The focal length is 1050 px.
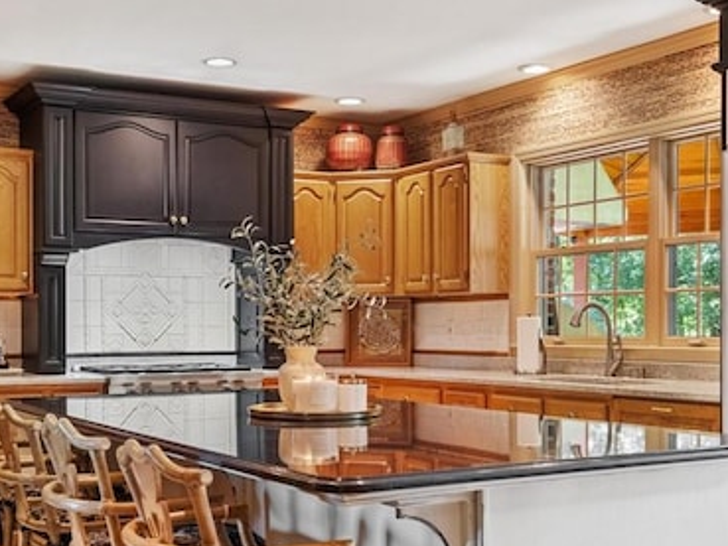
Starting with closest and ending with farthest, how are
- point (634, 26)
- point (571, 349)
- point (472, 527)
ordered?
1. point (472, 527)
2. point (634, 26)
3. point (571, 349)

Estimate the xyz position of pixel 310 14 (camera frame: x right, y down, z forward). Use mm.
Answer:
(-237, -1136, 4640)

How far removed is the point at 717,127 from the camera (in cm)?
509

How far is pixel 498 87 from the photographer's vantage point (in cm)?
624

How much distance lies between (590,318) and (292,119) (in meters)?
2.12

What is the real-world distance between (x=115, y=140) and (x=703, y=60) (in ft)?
10.1

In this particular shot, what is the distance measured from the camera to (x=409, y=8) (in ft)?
15.1

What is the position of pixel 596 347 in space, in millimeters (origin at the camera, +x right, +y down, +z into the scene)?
(1253, 407, 5731)

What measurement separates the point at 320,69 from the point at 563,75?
1333 mm

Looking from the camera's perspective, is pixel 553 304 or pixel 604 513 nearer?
pixel 604 513

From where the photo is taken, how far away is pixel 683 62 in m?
5.19

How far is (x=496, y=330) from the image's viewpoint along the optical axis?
6.38 m

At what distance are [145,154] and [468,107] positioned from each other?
2.03 metres

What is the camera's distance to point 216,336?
646cm

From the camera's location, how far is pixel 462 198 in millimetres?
6177

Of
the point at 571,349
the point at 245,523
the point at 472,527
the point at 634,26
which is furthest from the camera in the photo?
the point at 571,349

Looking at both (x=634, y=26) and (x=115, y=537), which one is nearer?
(x=115, y=537)

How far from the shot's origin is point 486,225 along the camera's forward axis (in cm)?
618

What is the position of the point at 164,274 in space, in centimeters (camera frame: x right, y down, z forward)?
(-121, 1, 630)

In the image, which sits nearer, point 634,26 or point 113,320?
point 634,26

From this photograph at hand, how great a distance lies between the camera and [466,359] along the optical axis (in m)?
6.57

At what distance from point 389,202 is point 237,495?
12.5 feet

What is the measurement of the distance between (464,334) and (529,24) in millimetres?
2305
